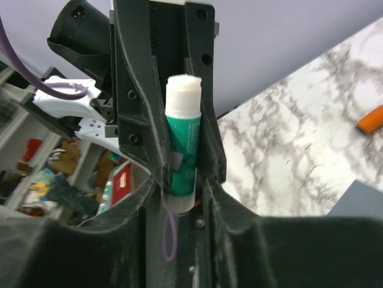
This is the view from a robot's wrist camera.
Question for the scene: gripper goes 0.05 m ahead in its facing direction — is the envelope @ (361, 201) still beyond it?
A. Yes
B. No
A. Yes
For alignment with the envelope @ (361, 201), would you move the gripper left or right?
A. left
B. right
B. right
